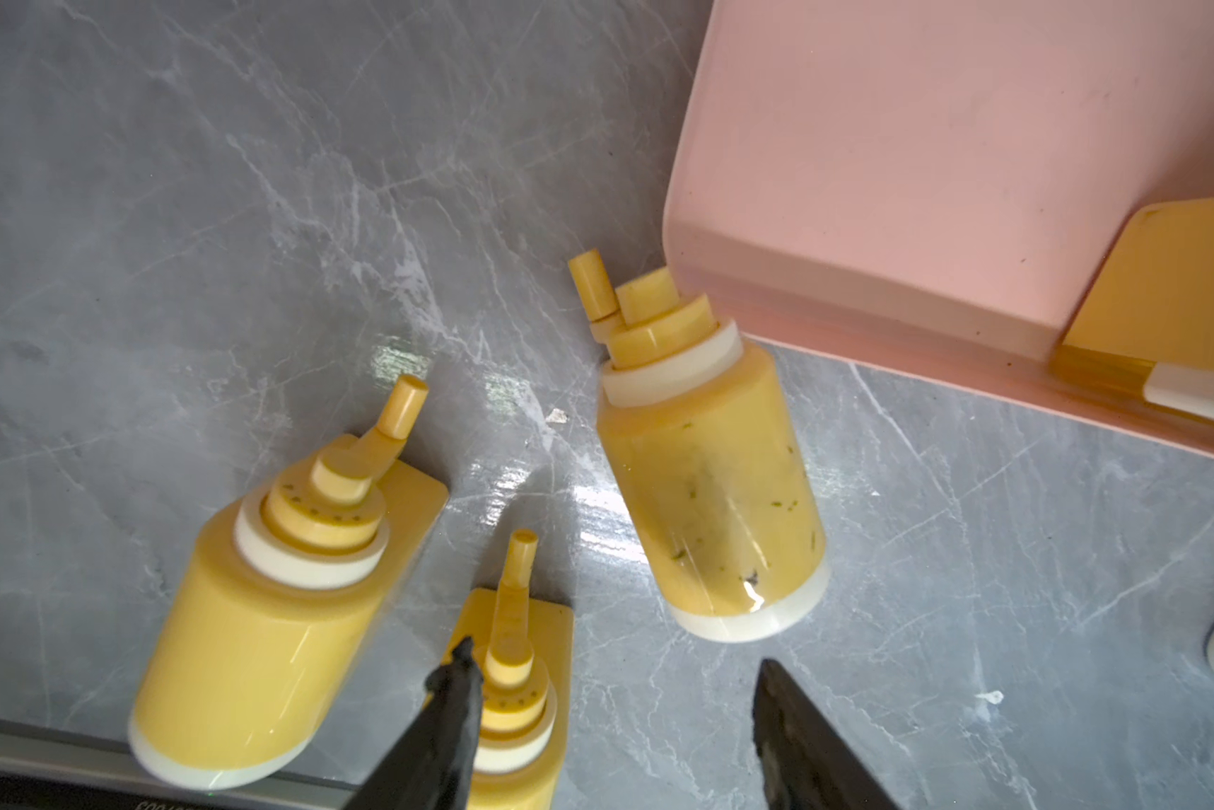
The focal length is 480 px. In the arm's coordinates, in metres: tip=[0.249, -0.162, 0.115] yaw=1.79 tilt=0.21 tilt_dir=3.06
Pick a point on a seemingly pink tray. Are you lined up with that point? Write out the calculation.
Seemingly pink tray: at (922, 157)
Where the gripper would land: (607, 480)
Error right in the image ~ 0.109 m
Error up in the image ~ 0.112 m
Image right, in the arm's axes = (cos(yaw), sin(yaw)) = (cos(1.79), sin(1.79)) = (-0.217, 0.976)
Image up, in the arm's axes = (-sin(yaw), cos(yaw)) = (-0.976, -0.217)
Move = error right * image right + error up * image up = 0.109 * (-0.217, 0.976) + 0.112 * (-0.976, -0.217) = (-0.133, 0.082) m
Target = tip + move = (0.249, -0.162) + (-0.133, 0.082) = (0.116, -0.080) m
Distance to move = sqrt((-0.133)**2 + 0.082**2) = 0.156 m
Lined up (within 0.02 m)? 0.156 >= 0.02, so no
